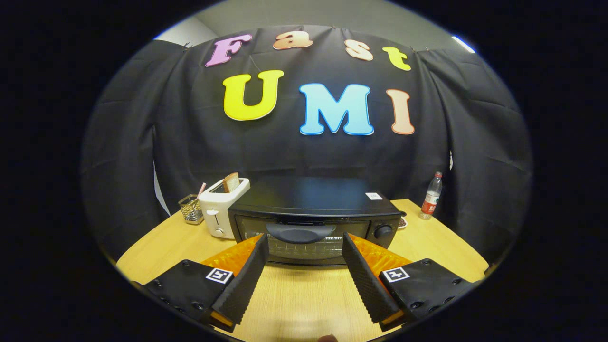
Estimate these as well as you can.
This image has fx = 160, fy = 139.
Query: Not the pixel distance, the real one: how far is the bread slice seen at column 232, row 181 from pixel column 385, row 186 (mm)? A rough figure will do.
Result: 740 mm
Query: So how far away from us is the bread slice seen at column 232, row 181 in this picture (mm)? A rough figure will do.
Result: 479 mm
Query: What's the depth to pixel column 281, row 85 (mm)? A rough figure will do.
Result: 649 mm
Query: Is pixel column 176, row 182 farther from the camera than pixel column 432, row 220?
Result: Yes
